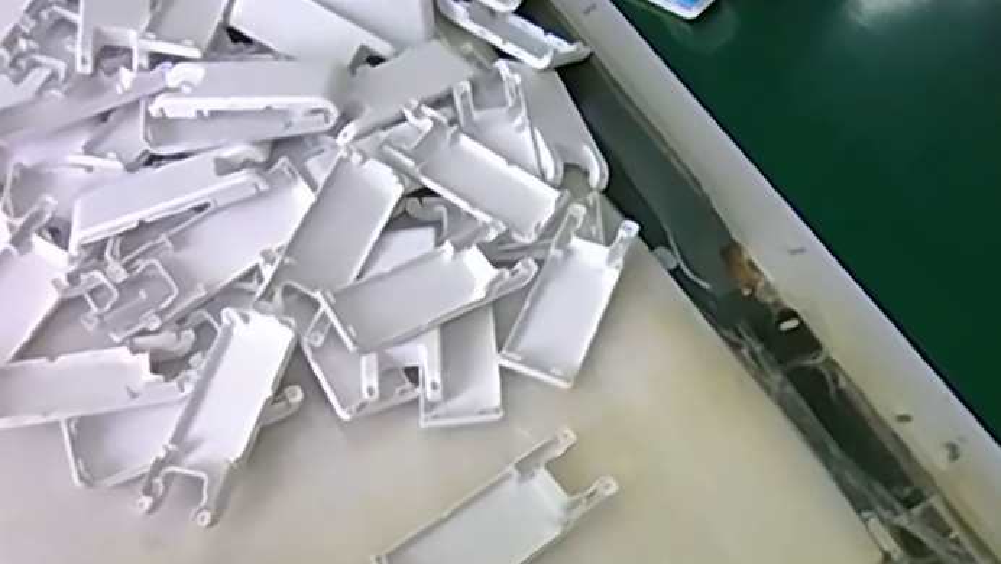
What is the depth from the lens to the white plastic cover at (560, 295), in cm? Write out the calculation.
Edge pixels: (623, 220), (547, 382)
Physical size across the line of sight ~ 9.0 cm
Size in pixels = sqrt((623 - 547)**2 + (382 - 220)**2) = 179 px
Focal length ~ 970 px
Distance = focal length * physical size / size in pixels = 970 * 9.0 / 179 = 48.8 cm
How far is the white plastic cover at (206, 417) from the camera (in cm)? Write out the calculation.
Edge pixels: (243, 309), (146, 513)
Physical size across the line of sight ~ 10.4 cm
Size in pixels = sqrt((243 - 146)**2 + (513 - 309)**2) = 226 px
Distance = focal length * physical size / size in pixels = 970 * 10.4 / 226 = 44.6 cm
